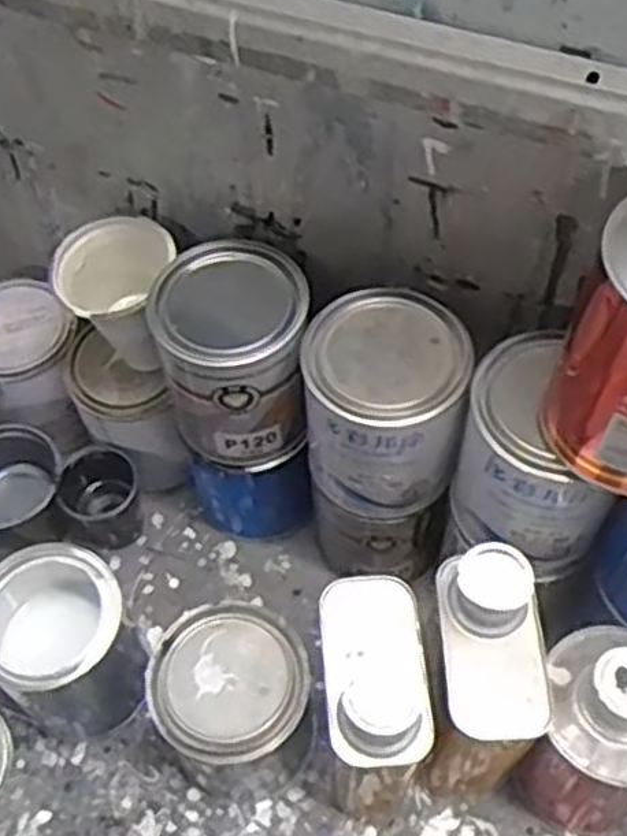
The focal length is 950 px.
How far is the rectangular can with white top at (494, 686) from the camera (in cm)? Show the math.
Edge pixels: (494, 543), (484, 797)
Physical size ≈ 17.2 cm
Size in the image = √((494 - 484)² + (797 - 543)²) = 254 px
Depth = focal length × physical size / size in the image = 950 × 17.2 / 254 = 64.3 cm
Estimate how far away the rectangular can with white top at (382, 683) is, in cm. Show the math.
Edge pixels: (368, 576), (385, 815)
Physical size ≈ 16.2 cm
Size in the image = √((385 - 368)² + (815 - 576)²) = 240 px
Depth = focal length × physical size / size in the image = 950 × 16.2 / 240 = 64.1 cm
